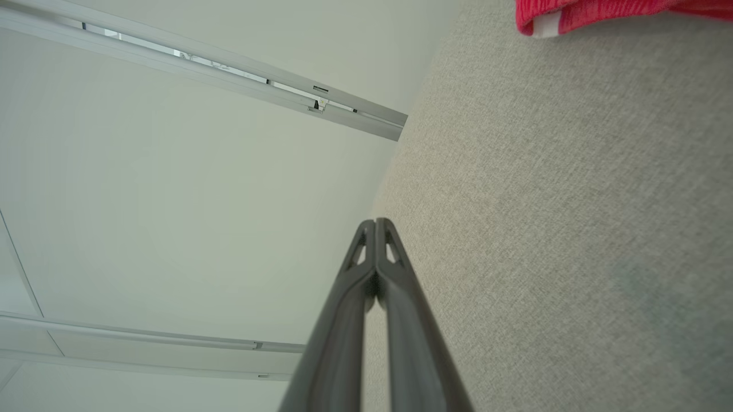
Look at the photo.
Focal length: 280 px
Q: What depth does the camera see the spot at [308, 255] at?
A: 92.4 cm
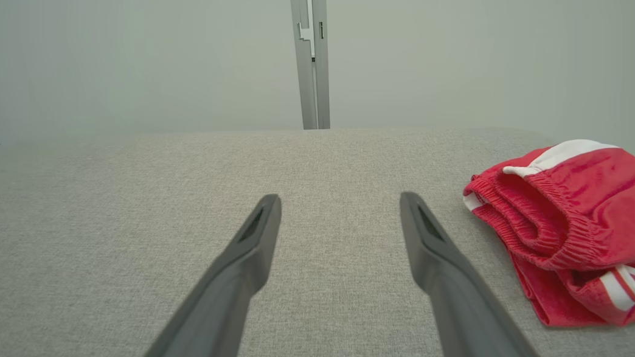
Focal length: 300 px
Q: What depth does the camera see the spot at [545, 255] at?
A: 19.7 cm
